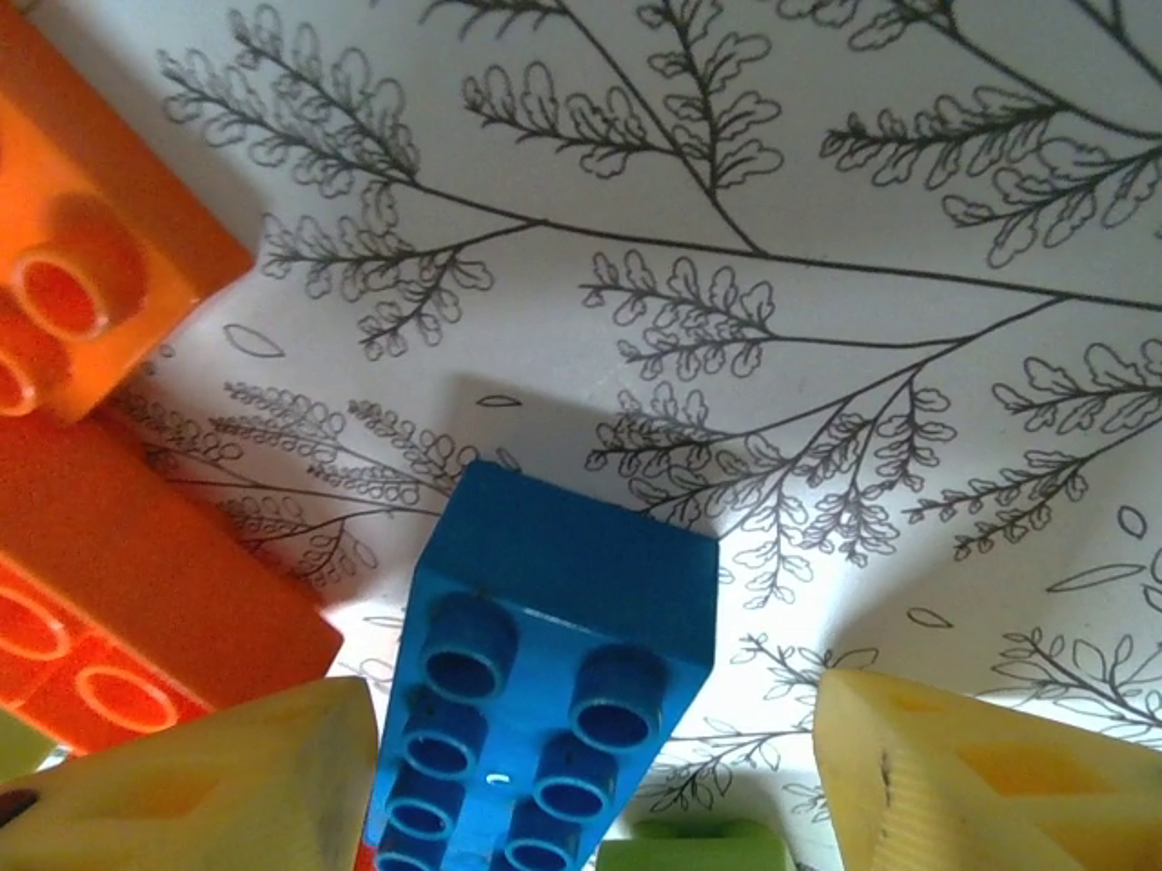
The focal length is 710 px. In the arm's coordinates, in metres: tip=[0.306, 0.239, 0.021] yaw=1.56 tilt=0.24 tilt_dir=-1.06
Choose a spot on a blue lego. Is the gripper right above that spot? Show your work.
Blue lego: pixel (554, 661)
Where the gripper would land: (595, 704)
Offset right in the image ≈ -0.002 m
Offset up in the image ≈ 0.022 m
Image right, in the arm's axes = (cos(yaw), sin(yaw)) = (cos(1.56), sin(1.56)) = (0.011, 1.000)
Image up, in the arm's axes = (-sin(yaw), cos(yaw)) = (-1.000, 0.011)
Move = offset right · image right + offset up · image up = -0.002 · (0.011, 1.000) + 0.022 · (-1.000, 0.011) = (-0.022, -0.002) m
New position = tip + move = (0.306, 0.239) + (-0.022, -0.002) = (0.284, 0.237) m
Length of the move = √((-0.022)² + (-0.002)²) = 0.022 m
Lined up (within 0.02 m)? 0.022 ≥ 0.02, so no
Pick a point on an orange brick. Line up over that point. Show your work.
Orange brick: pixel (111, 249)
Where the gripper would land: (595, 704)
Offset right in the image ≈ -0.045 m
Offset up in the image ≈ 0.061 m
Image right, in the arm's axes = (cos(yaw), sin(yaw)) = (cos(1.56), sin(1.56)) = (0.011, 1.000)
Image up, in the arm's axes = (-sin(yaw), cos(yaw)) = (-1.000, 0.011)
Move = offset right · image right + offset up · image up = -0.045 · (0.011, 1.000) + 0.061 · (-1.000, 0.011) = (-0.061, -0.044) m
New position = tip + move = (0.306, 0.239) + (-0.061, -0.044) = (0.245, 0.195) m
Length of the move = √((-0.061)² + (-0.044)²) = 0.075 m
Already lined up (within 0.02 m)? 0.075 ≥ 0.02, so no
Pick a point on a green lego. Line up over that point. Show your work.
Green lego: pixel (739, 844)
Where the gripper would land: (595, 704)
Offset right in the image ≈ 0.021 m
Offset up in the image ≈ -0.037 m
Image right, in the arm's axes = (cos(yaw), sin(yaw)) = (cos(1.56), sin(1.56)) = (0.011, 1.000)
Image up, in the arm's axes = (-sin(yaw), cos(yaw)) = (-1.000, 0.011)
Move = offset right · image right + offset up · image up = 0.021 · (0.011, 1.000) + (-0.037) · (-1.000, 0.011) = (0.037, 0.021) m
New position = tip + move = (0.306, 0.239) + (0.037, 0.021) = (0.343, 0.260) m
Length of the move = √(0.037² + 0.021²) = 0.043 m
Already lined up (within 0.02 m)? 0.043 ≥ 0.02, so no
